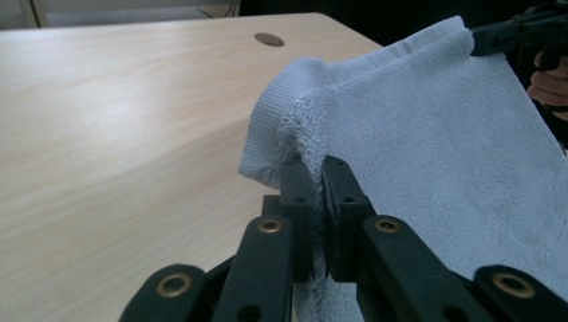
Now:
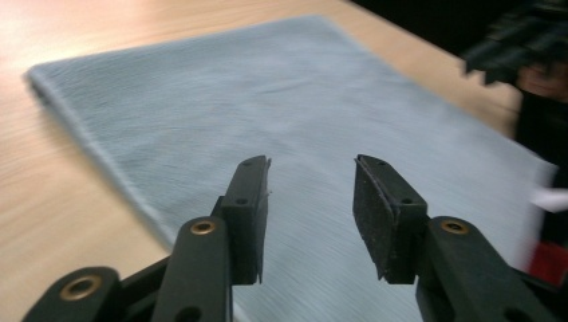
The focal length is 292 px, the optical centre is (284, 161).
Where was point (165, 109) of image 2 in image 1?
hidden
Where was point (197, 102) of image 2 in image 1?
hidden
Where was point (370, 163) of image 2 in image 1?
on the gripper
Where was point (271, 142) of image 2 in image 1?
hidden
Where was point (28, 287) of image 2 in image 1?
out of view
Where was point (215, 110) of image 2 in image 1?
hidden
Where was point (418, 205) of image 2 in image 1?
on the gripper
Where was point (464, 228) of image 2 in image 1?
on the gripper
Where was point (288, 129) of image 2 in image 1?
hidden
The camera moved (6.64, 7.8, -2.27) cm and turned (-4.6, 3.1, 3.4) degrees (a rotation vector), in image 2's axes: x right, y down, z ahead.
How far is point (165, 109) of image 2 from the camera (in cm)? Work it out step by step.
Match in image 1: hidden, so can't triangulate
Depth by eye ≈ 23.8 cm
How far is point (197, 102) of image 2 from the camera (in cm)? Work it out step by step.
Match in image 1: hidden, so can't triangulate
Depth by eye ≈ 25.3 cm
